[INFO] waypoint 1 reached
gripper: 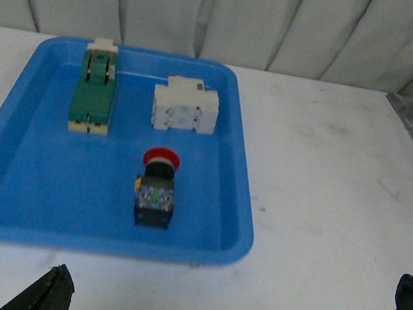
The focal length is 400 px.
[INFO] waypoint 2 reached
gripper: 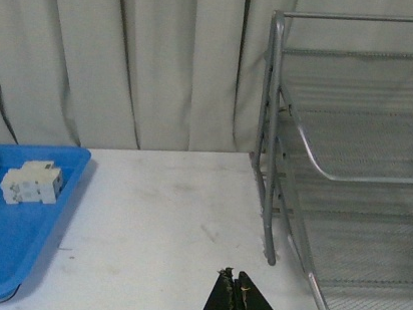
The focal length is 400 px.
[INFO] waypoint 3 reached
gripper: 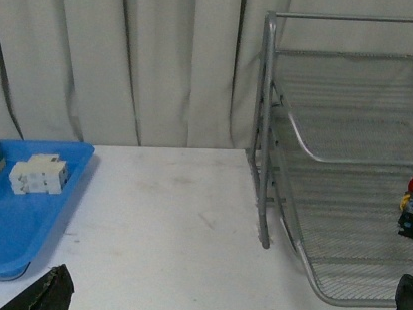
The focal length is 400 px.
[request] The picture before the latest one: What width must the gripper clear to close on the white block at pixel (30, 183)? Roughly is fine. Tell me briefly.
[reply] 84 mm, roughly.
